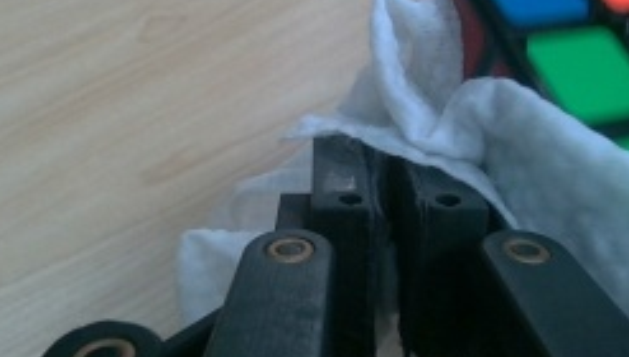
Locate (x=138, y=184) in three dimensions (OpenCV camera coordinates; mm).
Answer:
(-57, 2, 181)

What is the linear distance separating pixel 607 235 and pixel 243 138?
0.137 m

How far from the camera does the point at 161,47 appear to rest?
211mm

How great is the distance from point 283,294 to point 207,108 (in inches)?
5.65

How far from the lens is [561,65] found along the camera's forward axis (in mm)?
81

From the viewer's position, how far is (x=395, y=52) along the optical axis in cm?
10.8

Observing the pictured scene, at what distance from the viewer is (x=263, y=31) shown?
22.0 centimetres

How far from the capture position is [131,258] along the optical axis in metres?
0.169

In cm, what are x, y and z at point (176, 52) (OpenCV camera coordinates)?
(-5.3, -4.9, 21.0)

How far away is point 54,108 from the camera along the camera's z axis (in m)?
0.192

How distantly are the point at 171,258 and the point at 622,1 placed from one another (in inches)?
5.33

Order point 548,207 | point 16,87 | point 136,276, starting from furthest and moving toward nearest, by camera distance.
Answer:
point 16,87 > point 136,276 > point 548,207

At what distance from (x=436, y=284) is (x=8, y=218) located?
0.144 meters

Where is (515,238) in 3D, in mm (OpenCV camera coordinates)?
(27, 8, 73)

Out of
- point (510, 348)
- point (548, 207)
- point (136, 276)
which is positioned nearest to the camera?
point (510, 348)

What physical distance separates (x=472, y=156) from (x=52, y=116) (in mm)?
154

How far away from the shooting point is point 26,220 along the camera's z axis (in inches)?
6.75

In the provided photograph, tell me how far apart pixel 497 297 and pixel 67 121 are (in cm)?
16.8

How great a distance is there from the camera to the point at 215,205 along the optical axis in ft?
0.591

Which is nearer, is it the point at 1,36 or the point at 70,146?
the point at 70,146

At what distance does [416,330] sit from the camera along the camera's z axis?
0.082m

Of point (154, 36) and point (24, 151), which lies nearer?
point (24, 151)

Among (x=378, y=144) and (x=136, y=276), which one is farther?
(x=136, y=276)
